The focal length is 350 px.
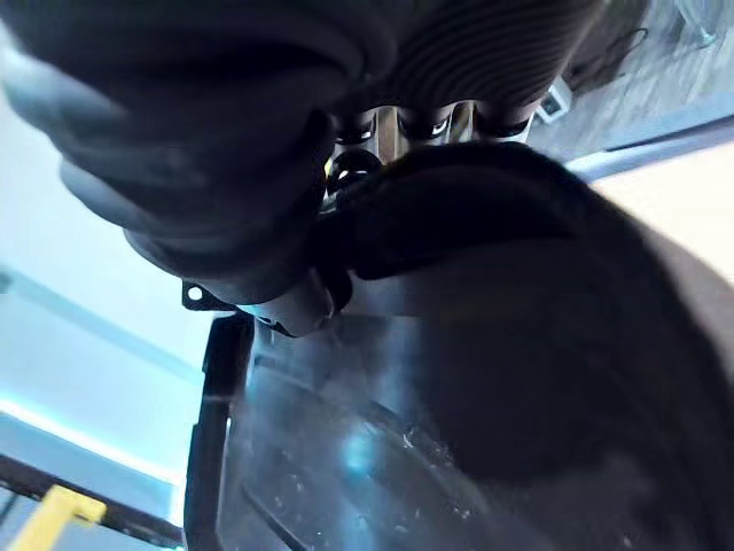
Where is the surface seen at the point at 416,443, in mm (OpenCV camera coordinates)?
(18, 49, 108)

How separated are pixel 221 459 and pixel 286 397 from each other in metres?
0.049

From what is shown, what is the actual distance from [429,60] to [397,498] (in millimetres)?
120

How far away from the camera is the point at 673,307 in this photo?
0.095 m

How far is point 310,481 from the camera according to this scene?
125 millimetres

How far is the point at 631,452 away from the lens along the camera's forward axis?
0.085 metres

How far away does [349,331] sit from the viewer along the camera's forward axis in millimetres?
123

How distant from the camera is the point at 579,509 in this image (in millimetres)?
88

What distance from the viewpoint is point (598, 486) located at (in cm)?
8.6

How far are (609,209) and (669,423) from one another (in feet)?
0.198

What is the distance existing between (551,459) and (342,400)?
0.214 feet

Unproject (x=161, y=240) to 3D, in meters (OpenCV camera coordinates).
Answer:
(-0.040, -0.010, 0.070)

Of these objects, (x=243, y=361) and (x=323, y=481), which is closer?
(x=323, y=481)

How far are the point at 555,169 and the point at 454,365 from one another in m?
0.066

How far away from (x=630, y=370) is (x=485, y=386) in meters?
0.037

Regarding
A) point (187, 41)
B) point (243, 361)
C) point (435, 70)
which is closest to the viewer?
point (187, 41)

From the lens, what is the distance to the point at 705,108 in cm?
23.9

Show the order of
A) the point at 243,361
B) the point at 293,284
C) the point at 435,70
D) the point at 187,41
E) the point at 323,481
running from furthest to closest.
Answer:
1. the point at 243,361
2. the point at 323,481
3. the point at 293,284
4. the point at 435,70
5. the point at 187,41

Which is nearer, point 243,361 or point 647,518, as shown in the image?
point 647,518

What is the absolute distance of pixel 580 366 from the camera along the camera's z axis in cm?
9.6

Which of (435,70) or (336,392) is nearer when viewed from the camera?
(435,70)

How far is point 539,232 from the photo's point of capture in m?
0.105

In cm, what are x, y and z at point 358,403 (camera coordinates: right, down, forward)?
(0.0, 4.0, 12.1)
